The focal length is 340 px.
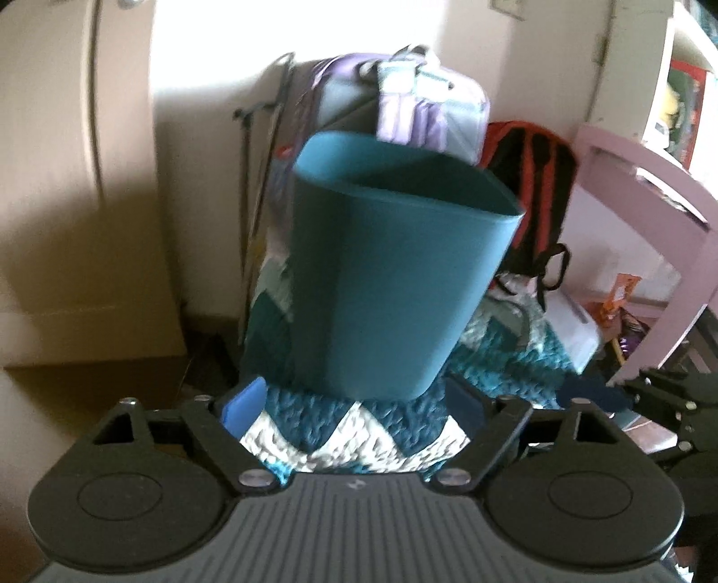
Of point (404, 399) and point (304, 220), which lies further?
point (404, 399)

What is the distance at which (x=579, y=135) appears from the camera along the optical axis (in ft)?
1.99

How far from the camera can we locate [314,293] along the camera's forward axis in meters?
0.32

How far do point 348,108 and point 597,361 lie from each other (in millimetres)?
959

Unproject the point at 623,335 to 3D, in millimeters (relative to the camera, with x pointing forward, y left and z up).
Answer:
(789, -823, -109)

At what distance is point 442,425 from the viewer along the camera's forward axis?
429 millimetres

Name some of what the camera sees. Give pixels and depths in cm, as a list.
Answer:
- teal-and-white zigzag rug [354,430]: 40.8 cm
- orange wrapper [623,291]: 83.8 cm
- red-and-black backpack [534,178]: 62.6 cm
- purple backpack [417,102]: 42.6 cm
- teal trash bin [386,287]: 30.1 cm

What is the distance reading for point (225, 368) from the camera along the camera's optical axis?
0.89 m

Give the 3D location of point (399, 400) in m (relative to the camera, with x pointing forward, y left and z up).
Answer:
(0.442, -0.060, -0.137)

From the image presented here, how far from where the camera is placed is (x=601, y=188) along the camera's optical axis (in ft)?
1.93

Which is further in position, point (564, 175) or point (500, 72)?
point (564, 175)

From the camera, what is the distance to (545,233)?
66.9 centimetres

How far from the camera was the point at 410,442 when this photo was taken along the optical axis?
416 millimetres

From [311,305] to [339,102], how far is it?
0.985 feet

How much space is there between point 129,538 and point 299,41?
72.2 cm

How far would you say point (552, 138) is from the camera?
59.4 centimetres

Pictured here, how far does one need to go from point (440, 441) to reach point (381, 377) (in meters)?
0.14

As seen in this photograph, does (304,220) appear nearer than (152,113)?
Yes
